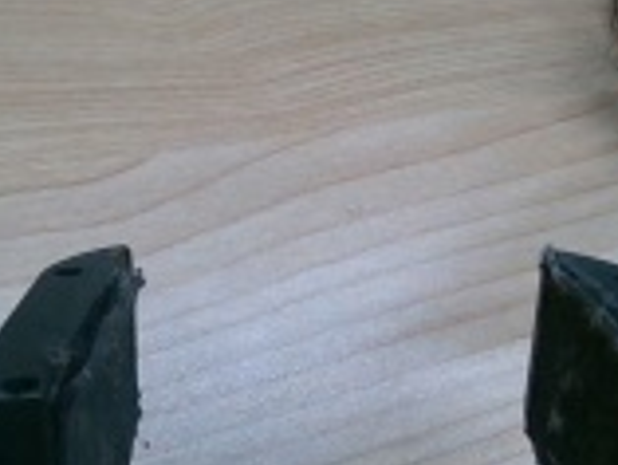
Tell me the distance from the camera to the surface at (600, 403). Use cm. -> 8.6 cm
Measure the surface at (387, 305) to the surface at (108, 179), straight line. Use cm. -> 5.7 cm
Depth reading at the surface at (407, 297)? Use cm. -> 15.9 cm
How far does the camera sit from the surface at (108, 179)? Use cm. -> 15.8 cm
